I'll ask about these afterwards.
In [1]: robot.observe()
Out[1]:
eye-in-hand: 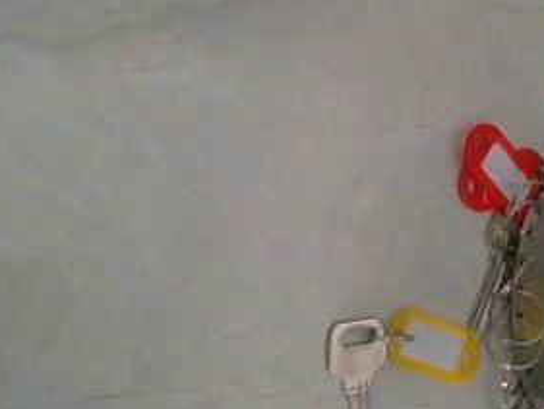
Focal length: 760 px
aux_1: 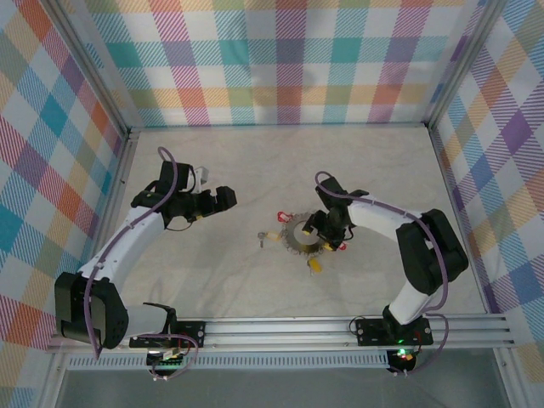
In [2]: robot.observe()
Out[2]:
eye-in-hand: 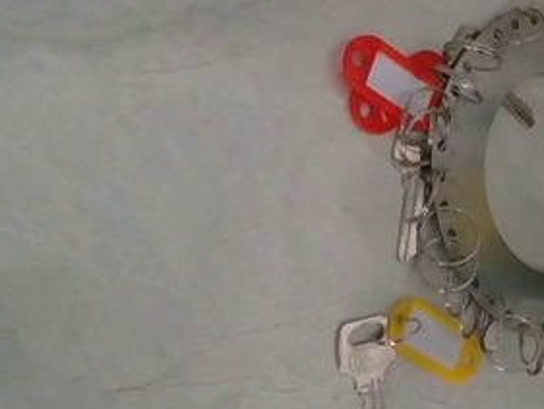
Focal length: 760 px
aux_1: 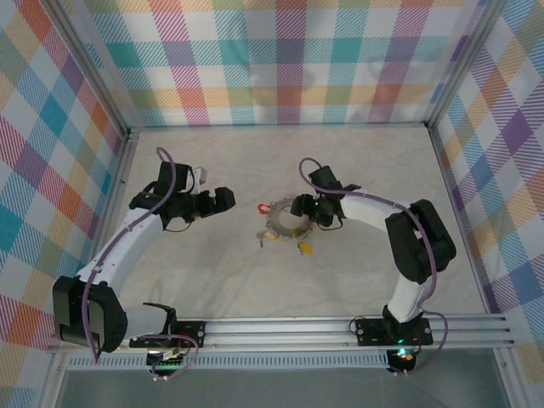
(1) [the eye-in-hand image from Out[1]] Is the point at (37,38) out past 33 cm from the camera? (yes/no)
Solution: No.
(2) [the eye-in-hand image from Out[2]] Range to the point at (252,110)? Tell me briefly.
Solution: Depth: 25.8 cm.
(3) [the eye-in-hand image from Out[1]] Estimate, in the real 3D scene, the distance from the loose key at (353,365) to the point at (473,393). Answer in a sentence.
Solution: They're about 6.2 cm apart.
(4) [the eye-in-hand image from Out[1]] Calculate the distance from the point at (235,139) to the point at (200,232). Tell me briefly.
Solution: About 3.3 cm, straight-line.
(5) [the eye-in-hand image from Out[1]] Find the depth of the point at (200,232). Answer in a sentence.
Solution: The point at (200,232) sits about 24.7 cm away.
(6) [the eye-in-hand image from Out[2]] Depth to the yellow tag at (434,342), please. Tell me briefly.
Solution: 28.6 cm or so.
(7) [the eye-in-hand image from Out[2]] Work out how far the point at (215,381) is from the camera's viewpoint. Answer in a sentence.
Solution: I'd say 25.0 cm.
